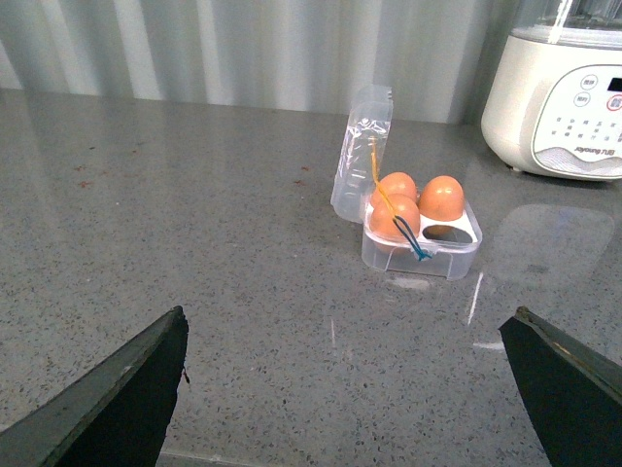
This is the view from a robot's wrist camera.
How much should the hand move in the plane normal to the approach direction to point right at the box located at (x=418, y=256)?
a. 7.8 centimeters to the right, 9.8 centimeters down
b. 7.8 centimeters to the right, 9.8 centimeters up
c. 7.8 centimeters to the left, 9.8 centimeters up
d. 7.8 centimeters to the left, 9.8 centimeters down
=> a.
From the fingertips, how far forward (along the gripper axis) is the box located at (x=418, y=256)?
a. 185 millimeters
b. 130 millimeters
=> a.
